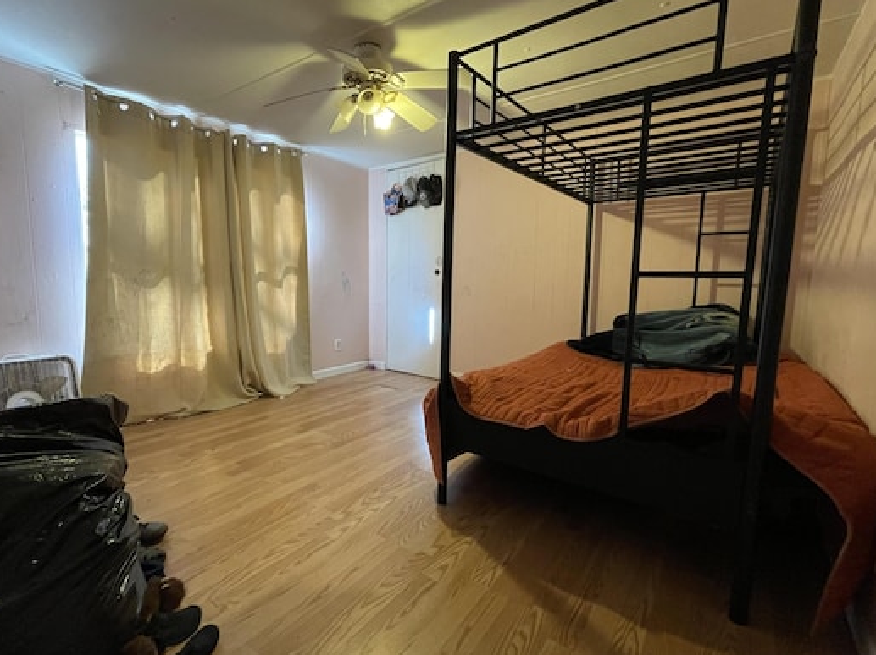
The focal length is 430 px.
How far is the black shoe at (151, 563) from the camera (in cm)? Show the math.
Opposite edges: (150, 547), (150, 579)
Actual size parallel to the image plane ≈ 11.2 cm
Size in the image = 579 - 547 = 32 px
Distance = focal length · actual size / size in the image = 430 · 11.2 / 32 = 150.5 cm
